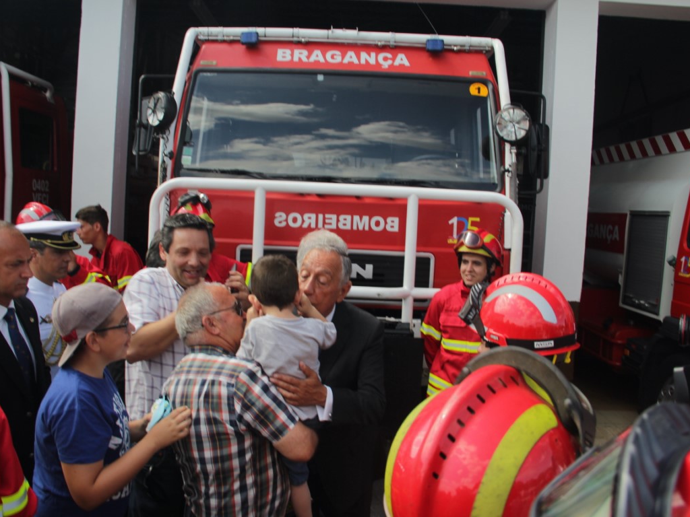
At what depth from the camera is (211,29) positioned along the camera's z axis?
4340 mm

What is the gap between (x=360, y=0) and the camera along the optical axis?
21.8 feet

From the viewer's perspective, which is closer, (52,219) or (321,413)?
(321,413)

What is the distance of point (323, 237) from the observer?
2.41 metres

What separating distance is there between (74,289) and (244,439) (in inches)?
27.6

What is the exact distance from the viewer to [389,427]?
111 inches

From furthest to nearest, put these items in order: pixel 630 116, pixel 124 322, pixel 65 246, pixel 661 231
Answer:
pixel 630 116 > pixel 661 231 > pixel 65 246 > pixel 124 322

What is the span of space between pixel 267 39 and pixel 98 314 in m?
2.99

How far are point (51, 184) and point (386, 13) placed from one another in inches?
174

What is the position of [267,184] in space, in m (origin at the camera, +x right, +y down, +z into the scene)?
(-0.41, -0.39, 3.34)

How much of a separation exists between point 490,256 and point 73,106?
7.35m

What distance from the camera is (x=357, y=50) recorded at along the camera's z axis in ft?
14.2

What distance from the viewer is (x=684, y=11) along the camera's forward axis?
634cm

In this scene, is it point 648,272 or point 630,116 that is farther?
point 630,116

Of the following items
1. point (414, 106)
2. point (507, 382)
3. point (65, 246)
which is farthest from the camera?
point (414, 106)

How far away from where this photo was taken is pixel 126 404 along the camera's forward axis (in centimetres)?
244

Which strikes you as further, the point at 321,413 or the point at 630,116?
the point at 630,116

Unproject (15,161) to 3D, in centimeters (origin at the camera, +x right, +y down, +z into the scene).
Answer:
(-335, -99, 632)

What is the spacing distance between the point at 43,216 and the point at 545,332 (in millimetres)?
2943

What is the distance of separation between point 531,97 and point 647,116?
3482 millimetres

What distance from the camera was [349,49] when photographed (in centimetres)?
435

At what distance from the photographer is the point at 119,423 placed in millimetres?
1937

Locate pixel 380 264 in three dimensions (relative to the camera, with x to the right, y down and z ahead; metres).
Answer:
(0.21, 0.04, 3.68)
